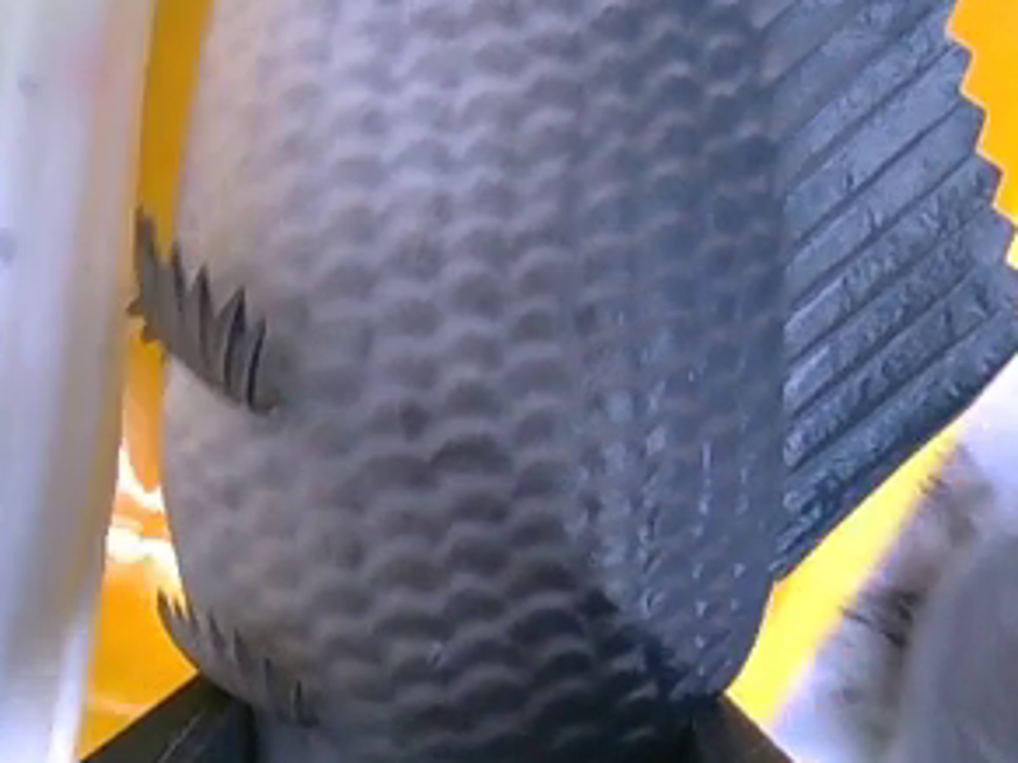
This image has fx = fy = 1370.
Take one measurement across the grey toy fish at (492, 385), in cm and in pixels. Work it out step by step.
Actual size ≈ 7.6 cm
Opposite edges: (169, 385), (984, 385)
Size in the image = 984 - 169 = 815 px
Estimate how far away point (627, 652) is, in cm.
12.3
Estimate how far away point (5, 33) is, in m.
0.14
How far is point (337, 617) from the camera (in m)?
0.12
